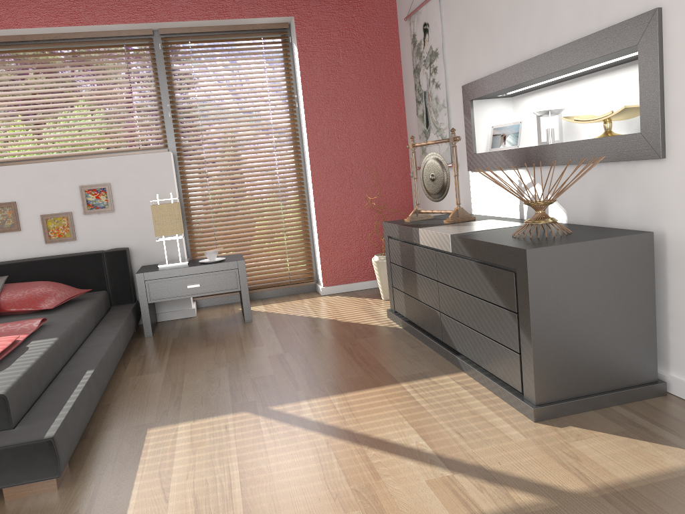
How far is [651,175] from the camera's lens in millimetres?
2168

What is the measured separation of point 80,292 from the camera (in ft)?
12.0

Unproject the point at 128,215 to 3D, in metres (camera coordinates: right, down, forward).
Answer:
(-1.50, -0.29, 4.18)

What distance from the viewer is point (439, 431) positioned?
2074mm

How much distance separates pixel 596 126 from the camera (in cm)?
282

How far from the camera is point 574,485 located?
5.42 ft

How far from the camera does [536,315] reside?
6.71ft

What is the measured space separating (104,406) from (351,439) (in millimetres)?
1241

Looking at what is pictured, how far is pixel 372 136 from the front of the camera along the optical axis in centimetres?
460

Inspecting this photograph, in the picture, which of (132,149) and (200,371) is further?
(132,149)

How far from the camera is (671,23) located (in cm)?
199

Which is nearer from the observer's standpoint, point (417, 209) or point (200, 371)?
point (200, 371)

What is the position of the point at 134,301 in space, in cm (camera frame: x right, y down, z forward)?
(-143, 31, 408)

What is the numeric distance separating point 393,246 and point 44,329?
75.2 inches

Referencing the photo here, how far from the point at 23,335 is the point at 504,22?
279 centimetres

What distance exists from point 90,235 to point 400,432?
2934 millimetres

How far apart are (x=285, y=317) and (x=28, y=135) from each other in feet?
7.52

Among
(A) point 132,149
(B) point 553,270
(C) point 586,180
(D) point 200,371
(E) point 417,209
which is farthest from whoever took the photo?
(A) point 132,149

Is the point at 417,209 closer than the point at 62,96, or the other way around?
the point at 417,209

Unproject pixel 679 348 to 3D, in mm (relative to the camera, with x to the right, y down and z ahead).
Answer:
(1218, 330, 2142)

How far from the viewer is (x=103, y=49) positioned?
4331 millimetres

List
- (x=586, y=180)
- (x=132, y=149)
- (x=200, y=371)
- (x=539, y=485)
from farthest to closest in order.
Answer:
(x=132, y=149) → (x=200, y=371) → (x=586, y=180) → (x=539, y=485)

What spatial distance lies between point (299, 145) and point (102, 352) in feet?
7.90
